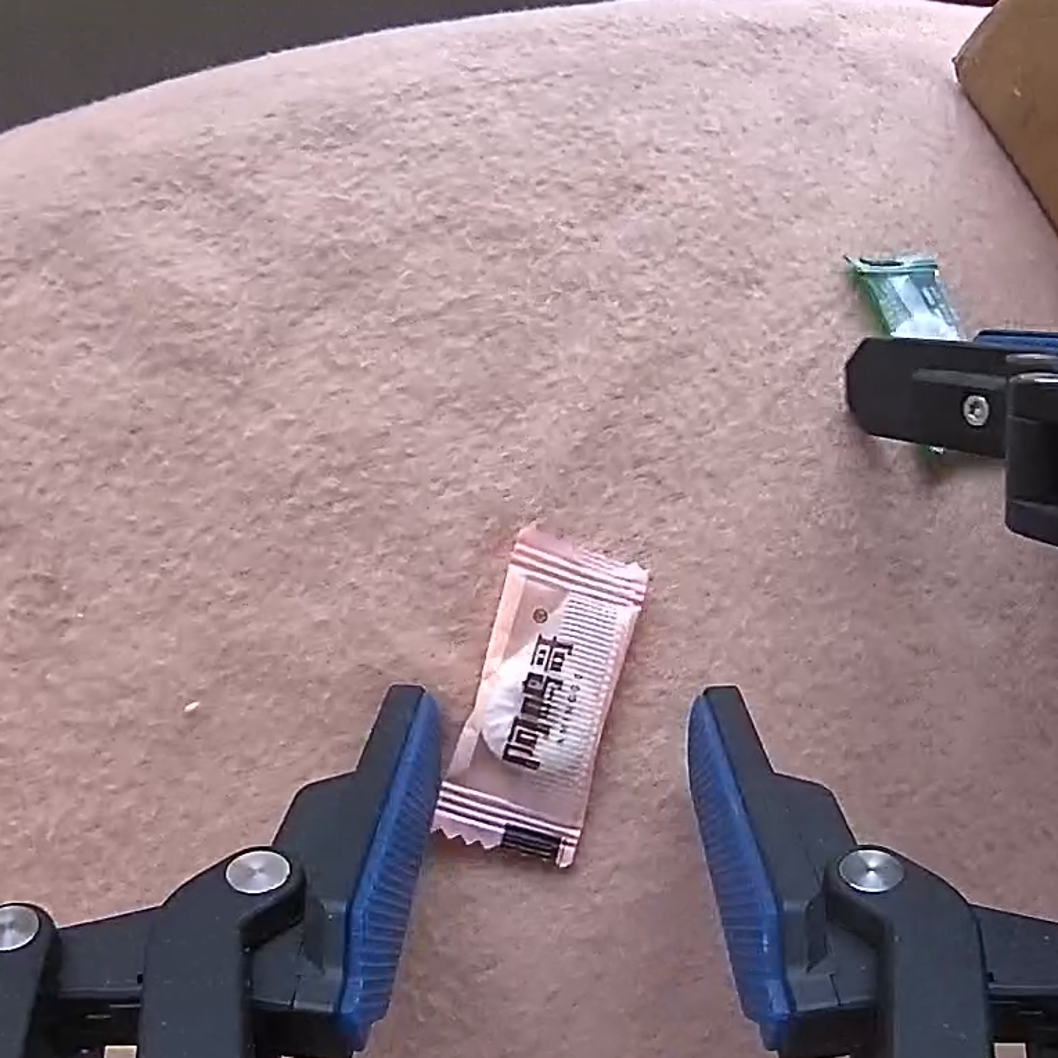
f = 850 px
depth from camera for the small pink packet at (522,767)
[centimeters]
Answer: Approximately 12.6 cm
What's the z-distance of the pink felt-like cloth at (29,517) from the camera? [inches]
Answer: Approximately 4.6 in
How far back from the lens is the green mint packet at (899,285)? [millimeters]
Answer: Approximately 170 mm
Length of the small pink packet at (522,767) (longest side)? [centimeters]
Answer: Approximately 5.0 cm
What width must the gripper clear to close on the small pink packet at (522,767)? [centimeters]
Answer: Approximately 2.0 cm
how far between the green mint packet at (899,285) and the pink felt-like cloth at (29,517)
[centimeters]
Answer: Approximately 17.4 cm
